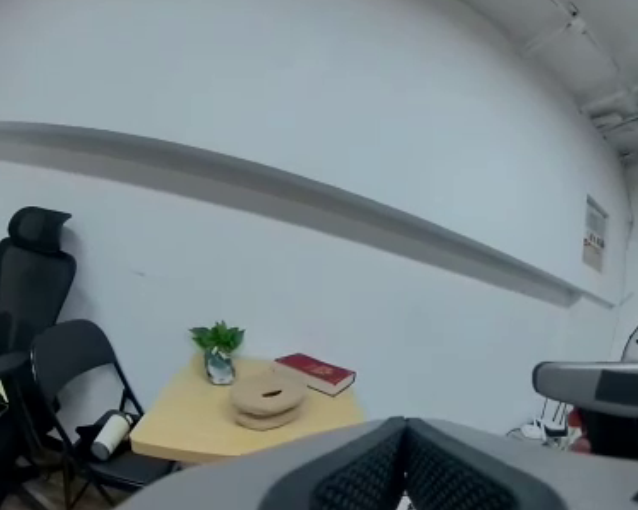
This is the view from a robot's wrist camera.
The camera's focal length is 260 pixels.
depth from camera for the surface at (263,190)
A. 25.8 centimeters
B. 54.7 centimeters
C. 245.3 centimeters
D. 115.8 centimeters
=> D.
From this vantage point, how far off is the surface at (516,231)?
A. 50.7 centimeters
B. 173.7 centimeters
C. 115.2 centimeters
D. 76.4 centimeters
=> C.
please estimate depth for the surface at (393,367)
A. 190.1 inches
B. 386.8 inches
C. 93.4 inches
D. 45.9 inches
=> D.
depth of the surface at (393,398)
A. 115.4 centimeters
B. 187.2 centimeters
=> A.
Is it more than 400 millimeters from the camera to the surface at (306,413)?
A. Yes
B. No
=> A.
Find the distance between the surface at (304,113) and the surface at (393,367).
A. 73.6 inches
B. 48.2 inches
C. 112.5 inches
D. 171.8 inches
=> B.
